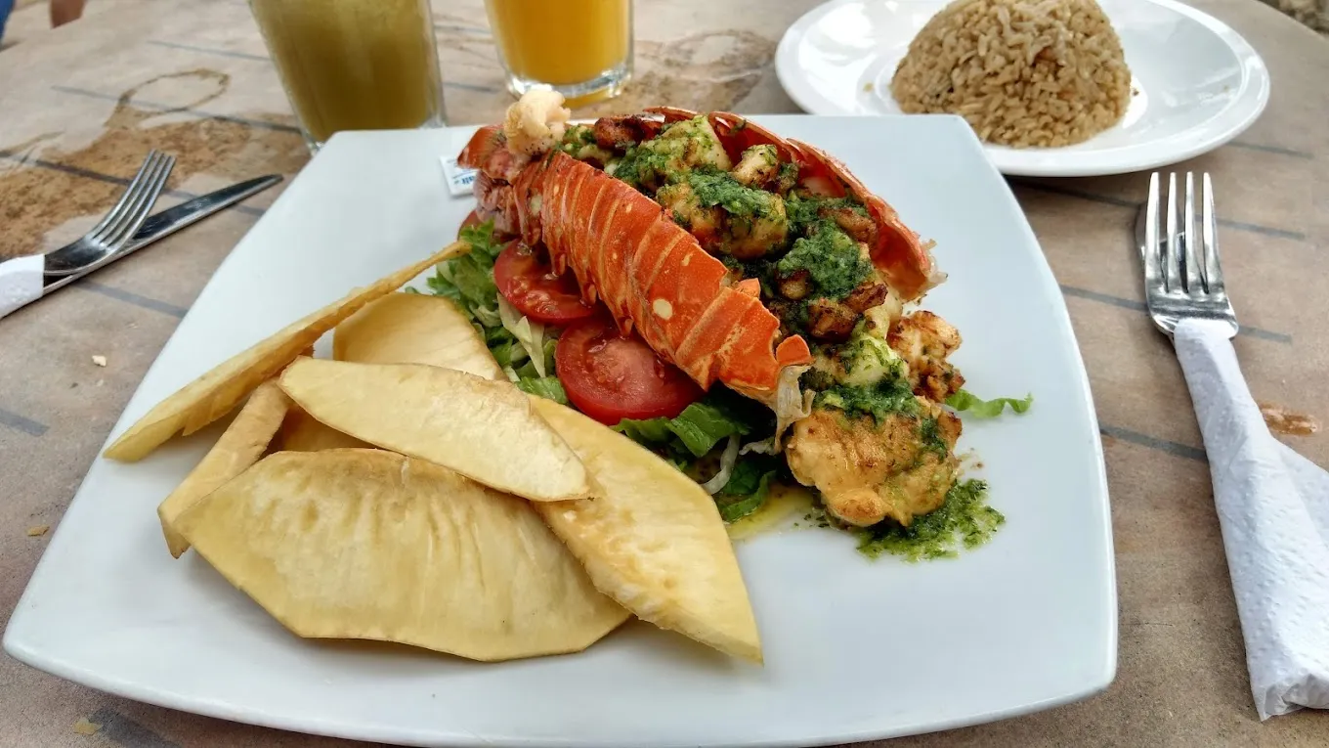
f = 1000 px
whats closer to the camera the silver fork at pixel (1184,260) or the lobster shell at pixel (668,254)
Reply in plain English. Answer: Between the silver fork at pixel (1184,260) and the lobster shell at pixel (668,254), the one that comes first in depth is the lobster shell.
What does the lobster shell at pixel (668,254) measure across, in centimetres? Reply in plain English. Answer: The breadth of the lobster shell at pixel (668,254) is about 6.9 cm.
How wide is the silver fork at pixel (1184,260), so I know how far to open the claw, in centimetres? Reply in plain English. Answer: To grasp the silver fork at pixel (1184,260), the gripper must open about 2.5 cm.
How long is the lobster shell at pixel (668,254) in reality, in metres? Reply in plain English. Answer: Taking its longest dimension, the lobster shell at pixel (668,254) measures about 0.132 m.
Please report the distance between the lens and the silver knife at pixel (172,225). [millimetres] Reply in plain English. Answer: The distance from the camera to the silver knife at pixel (172,225) is 388 mm.
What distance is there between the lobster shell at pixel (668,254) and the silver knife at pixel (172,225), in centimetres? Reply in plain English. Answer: The actual distance between the lobster shell at pixel (668,254) and the silver knife at pixel (172,225) is close to 22.4 cm.
